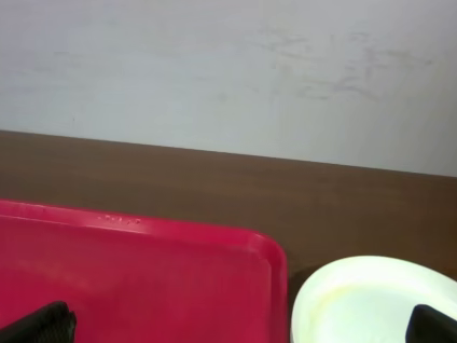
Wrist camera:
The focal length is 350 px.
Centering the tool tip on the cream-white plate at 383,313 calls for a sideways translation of 0.130 metres right.
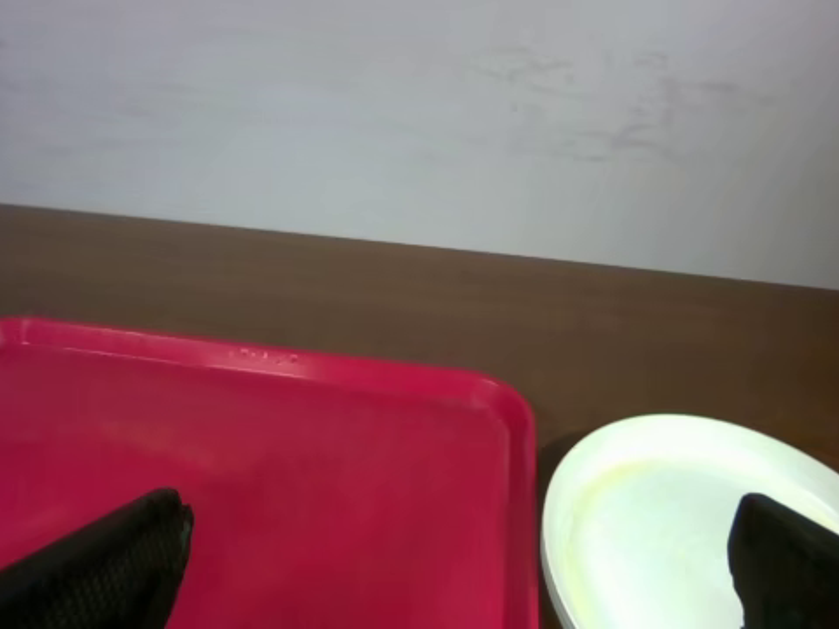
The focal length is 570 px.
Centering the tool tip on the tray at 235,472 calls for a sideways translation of 0.127 metres left.
